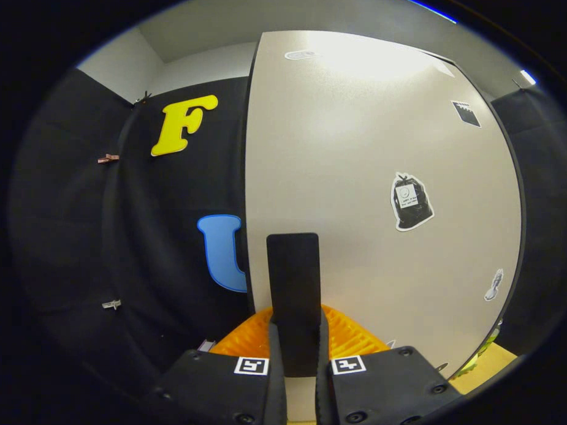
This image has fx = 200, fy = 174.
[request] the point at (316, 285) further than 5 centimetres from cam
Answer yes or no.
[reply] Yes.
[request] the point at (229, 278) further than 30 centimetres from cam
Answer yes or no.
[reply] Yes.
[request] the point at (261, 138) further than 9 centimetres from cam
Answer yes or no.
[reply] Yes.
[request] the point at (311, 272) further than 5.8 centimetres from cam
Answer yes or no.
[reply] Yes.
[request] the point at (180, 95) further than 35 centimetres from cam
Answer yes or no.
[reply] Yes.
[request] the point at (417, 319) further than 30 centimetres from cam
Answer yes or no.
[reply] No.
